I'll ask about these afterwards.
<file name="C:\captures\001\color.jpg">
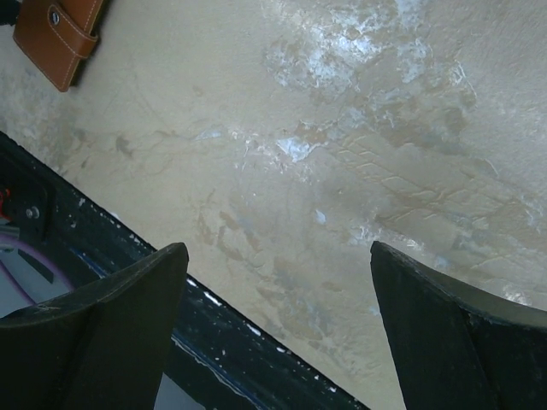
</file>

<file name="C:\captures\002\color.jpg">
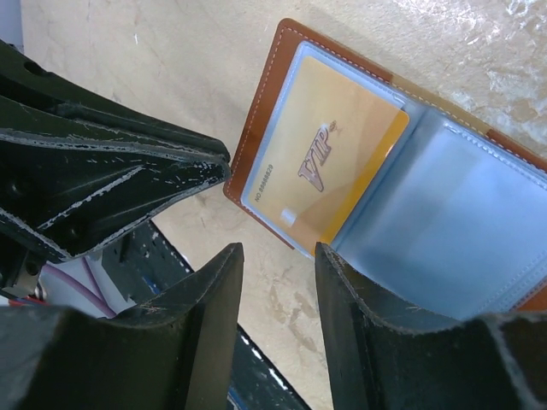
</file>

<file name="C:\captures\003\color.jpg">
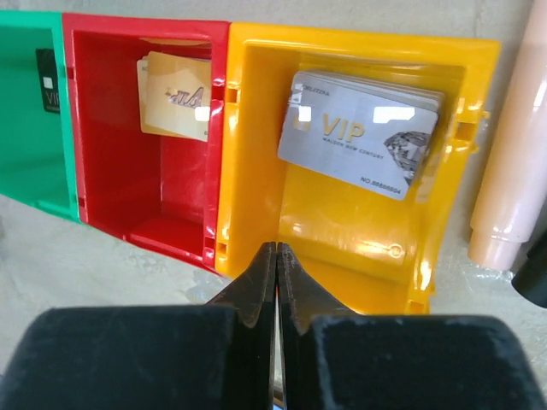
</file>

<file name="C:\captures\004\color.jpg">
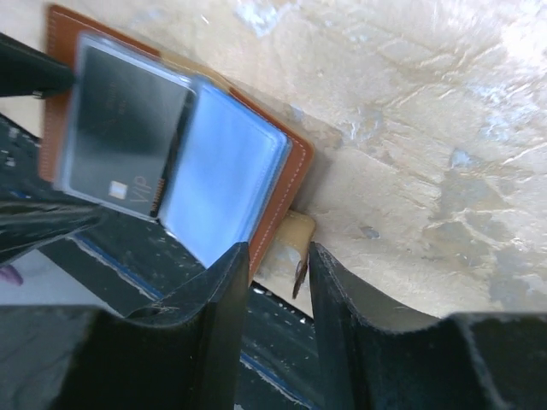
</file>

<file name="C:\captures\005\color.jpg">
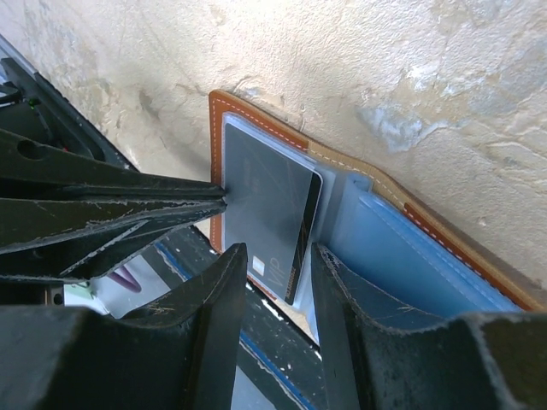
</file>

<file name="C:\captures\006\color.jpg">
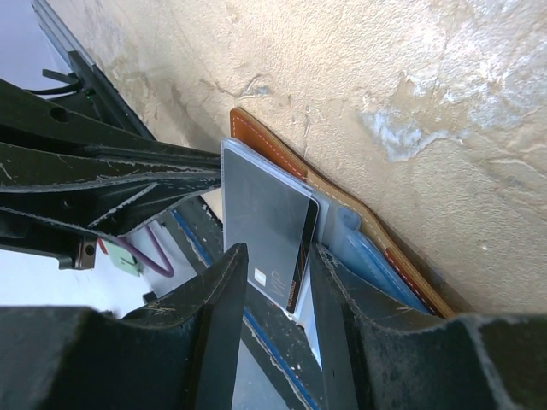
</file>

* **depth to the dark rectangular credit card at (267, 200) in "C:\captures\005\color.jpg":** 152 mm
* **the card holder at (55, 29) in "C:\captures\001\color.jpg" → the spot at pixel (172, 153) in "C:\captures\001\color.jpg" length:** 136 mm
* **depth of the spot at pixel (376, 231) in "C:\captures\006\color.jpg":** 115 mm
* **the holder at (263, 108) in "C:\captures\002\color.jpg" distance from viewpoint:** 174 mm
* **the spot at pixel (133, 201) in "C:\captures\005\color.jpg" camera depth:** 139 mm
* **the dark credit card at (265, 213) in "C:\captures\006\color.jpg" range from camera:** 157 mm
